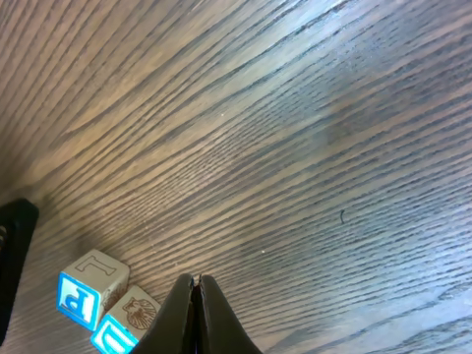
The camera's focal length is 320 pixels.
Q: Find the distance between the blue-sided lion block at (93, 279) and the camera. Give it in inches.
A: about 7 inches
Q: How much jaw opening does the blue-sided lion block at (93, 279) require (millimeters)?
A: about 34 millimeters
